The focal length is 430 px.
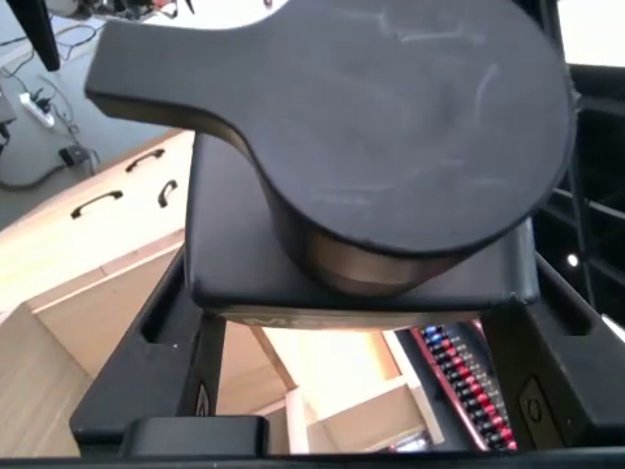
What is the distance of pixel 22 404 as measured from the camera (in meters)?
0.495

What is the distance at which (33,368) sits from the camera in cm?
53.3

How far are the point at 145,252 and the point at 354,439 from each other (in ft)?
1.514

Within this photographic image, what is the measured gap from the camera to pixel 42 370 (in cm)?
54.4

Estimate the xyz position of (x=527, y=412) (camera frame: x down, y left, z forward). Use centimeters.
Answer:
(3.5, -4.3, 8.4)

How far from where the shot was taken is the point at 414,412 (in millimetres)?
708

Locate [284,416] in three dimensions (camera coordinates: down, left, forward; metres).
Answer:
(0.274, 0.042, 0.642)

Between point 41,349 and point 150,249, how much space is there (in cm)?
19.3

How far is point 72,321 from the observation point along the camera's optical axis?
58.7 cm

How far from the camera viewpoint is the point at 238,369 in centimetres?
63.8

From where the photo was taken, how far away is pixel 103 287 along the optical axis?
576 millimetres

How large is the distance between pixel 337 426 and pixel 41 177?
1.787 m

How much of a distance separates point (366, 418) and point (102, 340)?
17.00 inches

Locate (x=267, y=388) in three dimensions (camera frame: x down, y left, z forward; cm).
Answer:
(23.6, 6.8, 65.4)

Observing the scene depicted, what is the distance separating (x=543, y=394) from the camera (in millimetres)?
78

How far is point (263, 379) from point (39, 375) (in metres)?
0.298

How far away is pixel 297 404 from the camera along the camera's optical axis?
0.627 metres
